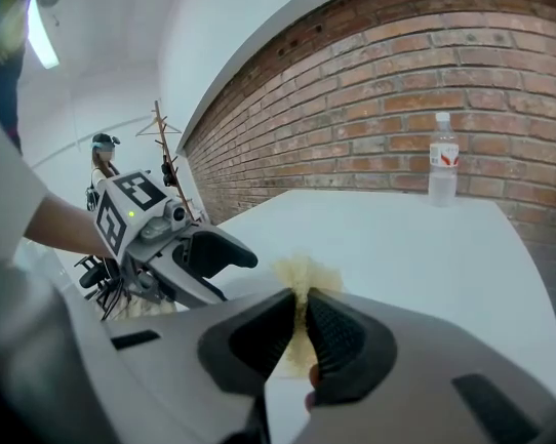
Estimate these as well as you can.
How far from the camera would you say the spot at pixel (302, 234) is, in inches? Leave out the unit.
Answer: 14.1
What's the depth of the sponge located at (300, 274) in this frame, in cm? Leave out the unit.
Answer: 11.7
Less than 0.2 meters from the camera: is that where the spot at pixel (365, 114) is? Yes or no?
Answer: no
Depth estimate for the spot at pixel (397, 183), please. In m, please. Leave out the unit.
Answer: 0.384
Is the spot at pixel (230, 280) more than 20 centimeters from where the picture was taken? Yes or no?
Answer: yes
